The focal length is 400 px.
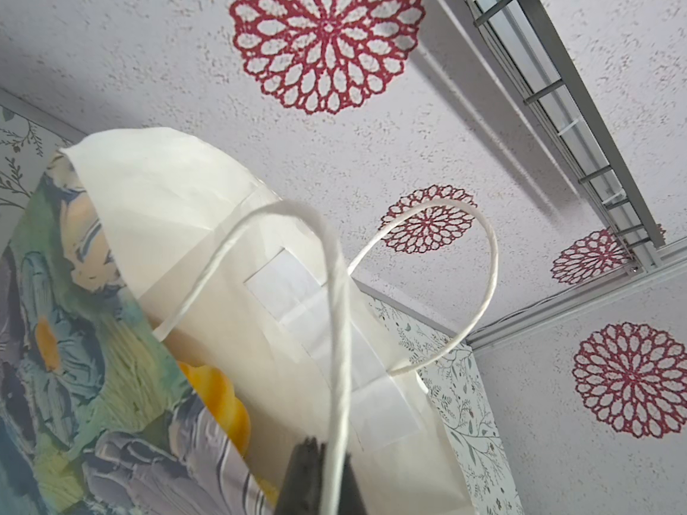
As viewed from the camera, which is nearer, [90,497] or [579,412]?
[90,497]

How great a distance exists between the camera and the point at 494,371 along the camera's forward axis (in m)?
1.046

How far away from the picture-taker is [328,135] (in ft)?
1.776

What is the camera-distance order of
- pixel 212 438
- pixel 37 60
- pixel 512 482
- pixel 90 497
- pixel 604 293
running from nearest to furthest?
pixel 212 438
pixel 90 497
pixel 37 60
pixel 512 482
pixel 604 293

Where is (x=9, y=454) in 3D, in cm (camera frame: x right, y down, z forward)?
(-16.3, 8.9, 18.8)

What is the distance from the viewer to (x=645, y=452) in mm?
810

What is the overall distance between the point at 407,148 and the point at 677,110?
0.380 metres

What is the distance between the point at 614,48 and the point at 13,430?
651 mm

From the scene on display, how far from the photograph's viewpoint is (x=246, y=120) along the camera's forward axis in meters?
0.503

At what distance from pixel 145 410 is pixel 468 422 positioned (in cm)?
82.4

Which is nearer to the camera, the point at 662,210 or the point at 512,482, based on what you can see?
the point at 662,210

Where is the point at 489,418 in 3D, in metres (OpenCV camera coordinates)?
(0.321, 0.333, 0.930)

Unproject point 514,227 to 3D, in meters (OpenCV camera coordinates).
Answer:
(0.316, -0.054, 0.769)

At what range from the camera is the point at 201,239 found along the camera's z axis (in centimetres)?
23.2

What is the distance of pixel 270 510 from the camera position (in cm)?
13.1

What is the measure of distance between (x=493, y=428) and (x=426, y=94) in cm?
71.4

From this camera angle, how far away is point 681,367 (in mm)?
816

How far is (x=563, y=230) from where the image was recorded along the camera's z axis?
0.793 meters

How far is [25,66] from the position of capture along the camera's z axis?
0.406 meters

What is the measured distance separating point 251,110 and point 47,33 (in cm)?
22.1

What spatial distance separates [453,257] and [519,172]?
0.696ft

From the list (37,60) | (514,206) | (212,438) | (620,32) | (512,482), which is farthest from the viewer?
(512,482)

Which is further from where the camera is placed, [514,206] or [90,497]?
[514,206]
